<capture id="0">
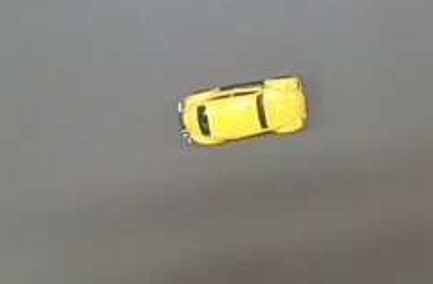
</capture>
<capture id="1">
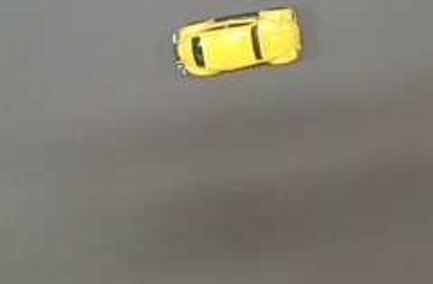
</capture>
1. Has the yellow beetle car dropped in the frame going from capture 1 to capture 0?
Yes.
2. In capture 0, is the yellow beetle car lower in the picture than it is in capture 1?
Yes.
